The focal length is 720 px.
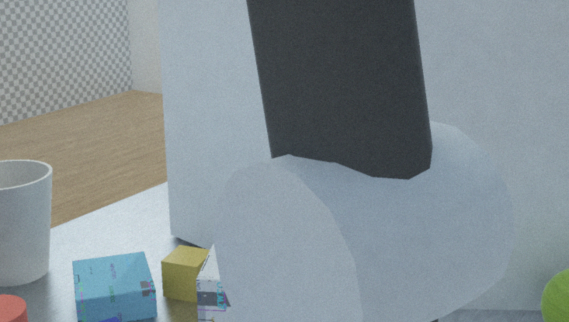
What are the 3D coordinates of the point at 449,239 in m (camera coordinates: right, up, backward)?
(0.077, -0.037, -0.336)

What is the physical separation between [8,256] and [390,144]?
18.21 inches

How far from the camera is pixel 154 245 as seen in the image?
76.3 centimetres

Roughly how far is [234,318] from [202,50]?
10.48 inches

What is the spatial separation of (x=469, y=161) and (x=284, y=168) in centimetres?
10.2

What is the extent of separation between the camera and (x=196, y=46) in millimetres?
683

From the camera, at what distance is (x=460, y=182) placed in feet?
1.156

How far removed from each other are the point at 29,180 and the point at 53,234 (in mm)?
97

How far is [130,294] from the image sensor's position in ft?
2.004

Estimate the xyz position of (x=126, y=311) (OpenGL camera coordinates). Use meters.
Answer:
(-0.134, -0.128, -0.614)

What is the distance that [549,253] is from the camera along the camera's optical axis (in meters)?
0.615

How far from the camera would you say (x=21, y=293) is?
0.666 meters

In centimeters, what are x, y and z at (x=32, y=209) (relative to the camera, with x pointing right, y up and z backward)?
(-23.1, -4.4, -66.1)

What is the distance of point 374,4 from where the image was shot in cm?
32.1

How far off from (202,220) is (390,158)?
17.14 inches

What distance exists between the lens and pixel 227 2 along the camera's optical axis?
64.3 centimetres

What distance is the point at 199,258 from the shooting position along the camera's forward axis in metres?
0.652

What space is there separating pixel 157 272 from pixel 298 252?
0.408 metres
